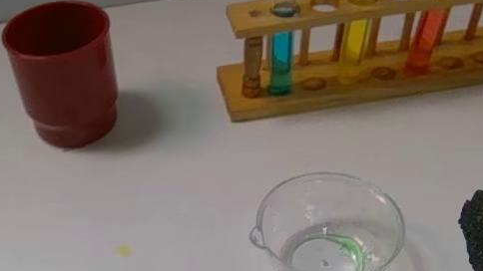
Would a 10cm slot accommodate the red cup widthwise? Write 1 for yes and 0 for no.
1
What is the longest measurement of the red cup?
11.5cm.
